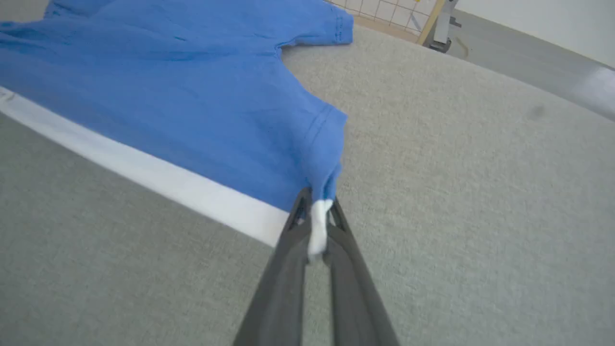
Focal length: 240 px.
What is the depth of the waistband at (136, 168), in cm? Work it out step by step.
Physical size ≈ 2.4 cm
Opposite edges: (131, 180), (144, 152)
Size in pixels = sqrt((144 - 131)^2 + (180 - 152)^2) = 31 px
Depth = focal length * physical size / size in pixels = 240 * 2.4 / 31 = 18.6 cm
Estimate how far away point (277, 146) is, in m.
0.19
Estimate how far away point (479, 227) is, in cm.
18.5
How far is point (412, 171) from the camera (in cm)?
20.2
